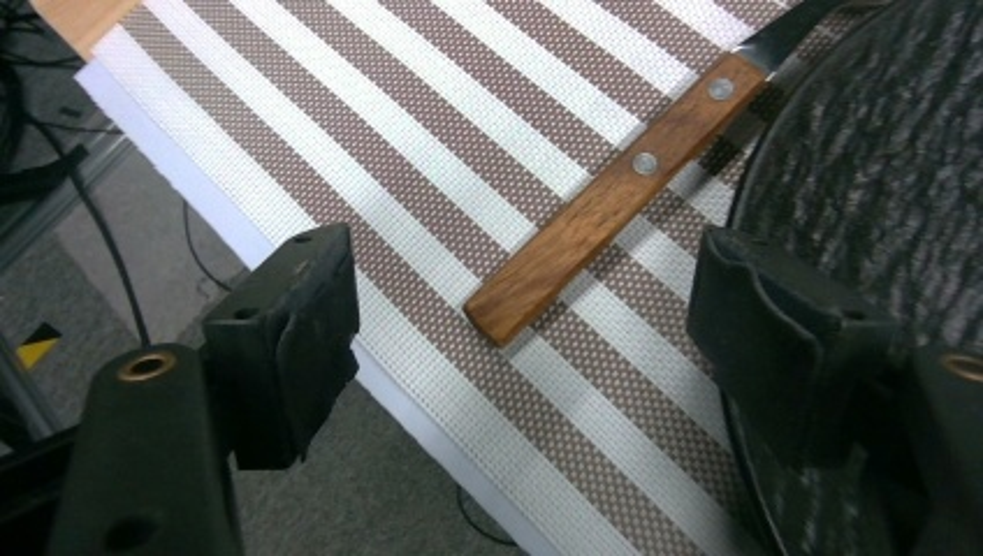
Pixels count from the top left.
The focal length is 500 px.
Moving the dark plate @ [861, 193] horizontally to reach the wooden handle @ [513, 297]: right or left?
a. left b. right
a.
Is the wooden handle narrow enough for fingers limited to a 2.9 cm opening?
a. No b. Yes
b.
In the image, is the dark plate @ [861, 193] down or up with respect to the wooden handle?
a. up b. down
a.
